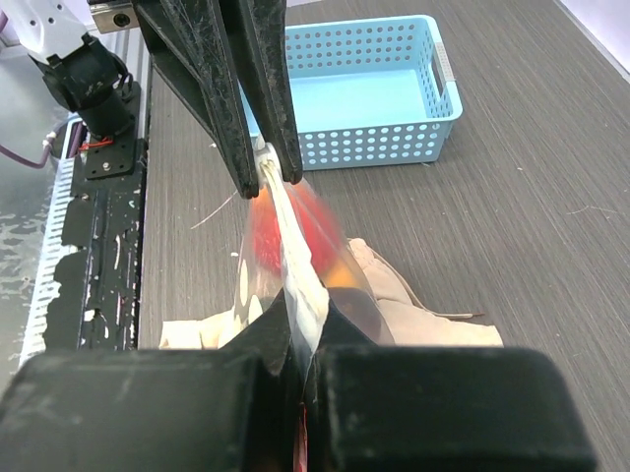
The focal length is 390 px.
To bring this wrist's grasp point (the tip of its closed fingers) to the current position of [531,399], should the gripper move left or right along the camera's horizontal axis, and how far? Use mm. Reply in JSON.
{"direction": "right", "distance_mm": 21}

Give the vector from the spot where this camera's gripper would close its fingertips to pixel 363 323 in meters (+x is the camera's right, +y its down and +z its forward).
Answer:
(0.033, 0.029, 0.071)

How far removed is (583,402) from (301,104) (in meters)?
0.50

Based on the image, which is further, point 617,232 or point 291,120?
point 617,232

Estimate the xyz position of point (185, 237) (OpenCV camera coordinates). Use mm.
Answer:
(-156, -4, 486)

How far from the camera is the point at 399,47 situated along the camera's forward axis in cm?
57.0

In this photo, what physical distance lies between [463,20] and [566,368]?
0.58 meters

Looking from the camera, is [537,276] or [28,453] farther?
[537,276]

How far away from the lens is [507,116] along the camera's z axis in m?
0.54

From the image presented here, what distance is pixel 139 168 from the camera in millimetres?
549

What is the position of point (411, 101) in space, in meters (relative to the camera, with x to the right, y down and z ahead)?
(0.150, -0.204, 0.566)

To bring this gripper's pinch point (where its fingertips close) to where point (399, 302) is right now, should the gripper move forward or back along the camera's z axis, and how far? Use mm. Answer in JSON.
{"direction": "forward", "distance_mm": 225}

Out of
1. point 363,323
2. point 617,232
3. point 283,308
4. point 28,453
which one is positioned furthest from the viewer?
point 617,232

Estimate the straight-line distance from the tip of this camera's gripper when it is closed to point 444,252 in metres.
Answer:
0.33

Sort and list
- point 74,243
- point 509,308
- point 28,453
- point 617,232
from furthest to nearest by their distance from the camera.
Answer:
point 74,243, point 617,232, point 509,308, point 28,453

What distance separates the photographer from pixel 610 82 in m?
0.55

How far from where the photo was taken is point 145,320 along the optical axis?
1.428ft

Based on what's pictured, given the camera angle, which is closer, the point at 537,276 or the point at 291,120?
the point at 291,120

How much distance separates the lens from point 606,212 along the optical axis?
0.45 metres

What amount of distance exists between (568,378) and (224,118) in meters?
0.41

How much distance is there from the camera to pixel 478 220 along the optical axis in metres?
0.46

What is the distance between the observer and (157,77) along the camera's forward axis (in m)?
0.66

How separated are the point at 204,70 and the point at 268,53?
0.066 feet

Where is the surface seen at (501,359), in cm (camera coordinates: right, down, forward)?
(1.7, 1.1, 3.4)

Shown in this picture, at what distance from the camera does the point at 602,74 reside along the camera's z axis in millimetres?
563

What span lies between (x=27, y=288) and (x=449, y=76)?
0.58 metres

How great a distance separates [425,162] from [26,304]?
1.727 feet
